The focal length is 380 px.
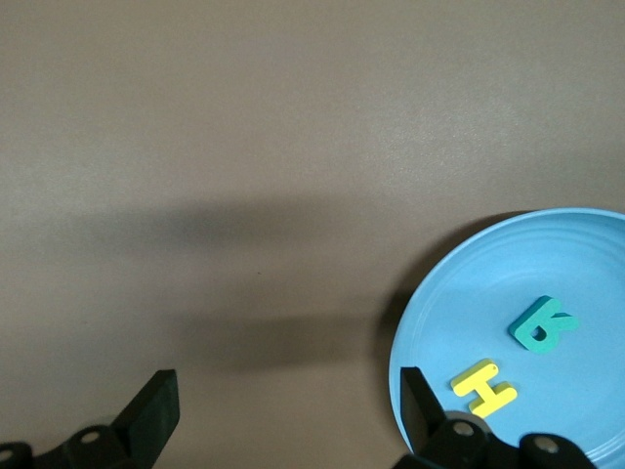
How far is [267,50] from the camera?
8.96 inches

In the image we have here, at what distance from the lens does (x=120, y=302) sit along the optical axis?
255mm

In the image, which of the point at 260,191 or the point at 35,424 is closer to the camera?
the point at 260,191

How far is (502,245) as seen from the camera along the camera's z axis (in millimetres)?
228

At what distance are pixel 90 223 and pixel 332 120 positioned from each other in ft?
0.564

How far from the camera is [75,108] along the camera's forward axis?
0.238 metres

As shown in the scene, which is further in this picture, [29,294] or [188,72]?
[29,294]

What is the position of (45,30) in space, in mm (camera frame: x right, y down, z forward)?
(-167, -127, 232)

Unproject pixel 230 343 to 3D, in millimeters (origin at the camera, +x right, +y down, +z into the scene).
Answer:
(-57, 73, 255)

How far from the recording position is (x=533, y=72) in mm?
221

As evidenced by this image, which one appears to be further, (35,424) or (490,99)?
(35,424)

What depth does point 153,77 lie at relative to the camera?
233 mm

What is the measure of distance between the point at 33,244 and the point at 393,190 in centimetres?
24.1

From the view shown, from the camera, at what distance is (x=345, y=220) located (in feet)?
0.785

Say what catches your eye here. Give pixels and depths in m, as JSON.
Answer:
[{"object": "blue plate", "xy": [487, 292], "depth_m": 0.236}]

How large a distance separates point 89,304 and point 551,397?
1.029 ft

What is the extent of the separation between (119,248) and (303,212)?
125 mm

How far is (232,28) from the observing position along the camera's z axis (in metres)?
0.227
